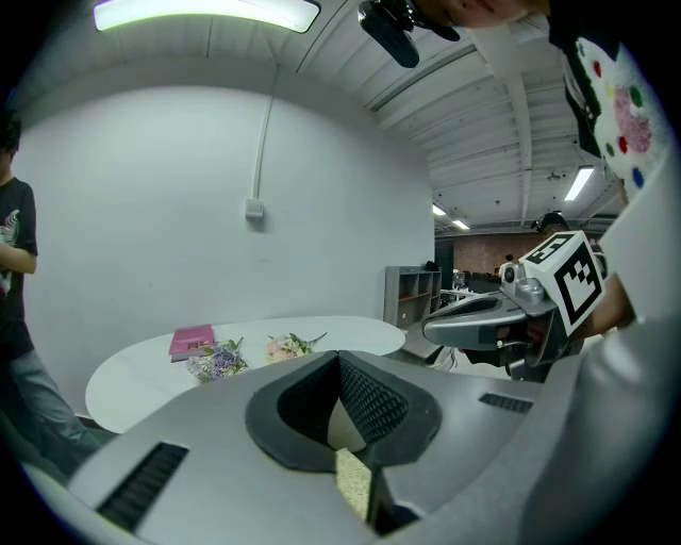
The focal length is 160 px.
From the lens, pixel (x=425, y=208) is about 1.66 m away.
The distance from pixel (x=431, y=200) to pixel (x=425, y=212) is 0.30 m.
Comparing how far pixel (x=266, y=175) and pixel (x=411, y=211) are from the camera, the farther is pixel (x=411, y=211).
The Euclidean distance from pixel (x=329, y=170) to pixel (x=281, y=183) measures 0.35 m.
